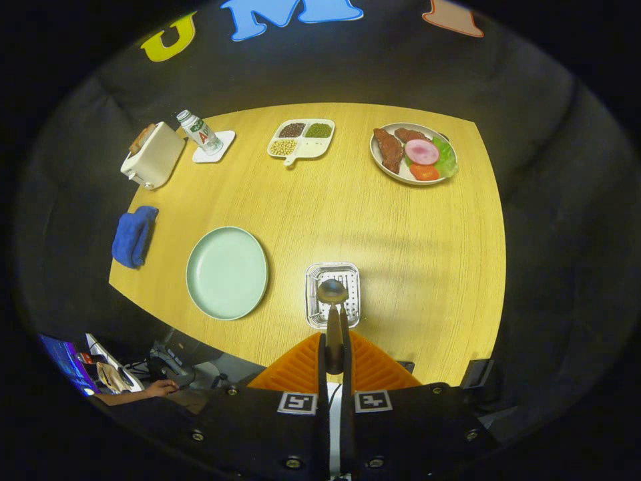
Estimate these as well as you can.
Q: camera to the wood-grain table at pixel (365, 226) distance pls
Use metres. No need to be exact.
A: 0.42 metres.
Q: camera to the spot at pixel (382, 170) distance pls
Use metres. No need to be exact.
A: 0.45 metres.
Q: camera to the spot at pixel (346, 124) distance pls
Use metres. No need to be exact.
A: 0.52 metres.
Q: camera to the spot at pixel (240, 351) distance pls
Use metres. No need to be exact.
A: 0.37 metres.
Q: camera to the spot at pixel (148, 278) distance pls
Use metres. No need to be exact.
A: 0.47 metres.
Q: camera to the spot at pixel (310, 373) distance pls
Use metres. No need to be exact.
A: 0.09 metres.
